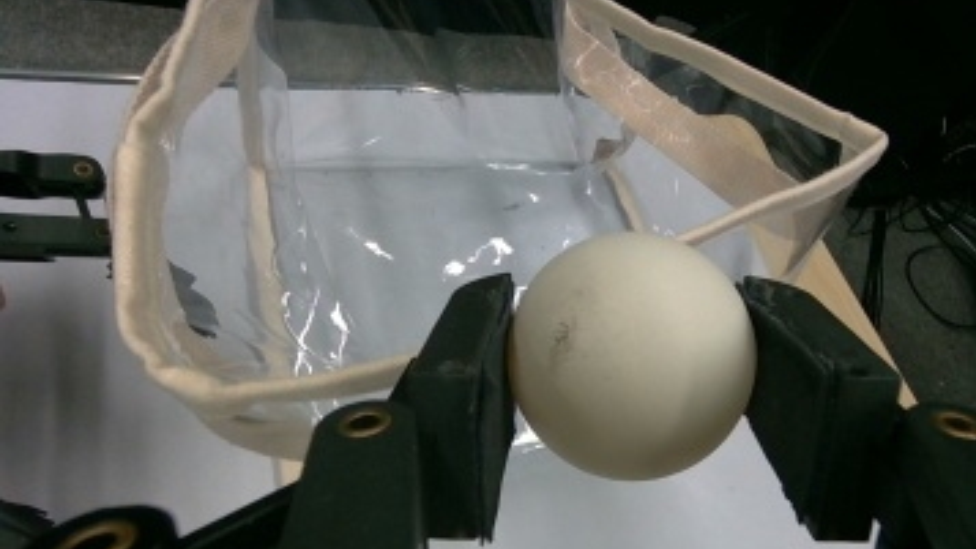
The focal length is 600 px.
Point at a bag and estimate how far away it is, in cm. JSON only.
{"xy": [408, 121], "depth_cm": 41.0}
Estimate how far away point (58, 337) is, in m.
0.28
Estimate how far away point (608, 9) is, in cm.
24.5
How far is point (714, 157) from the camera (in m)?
0.28
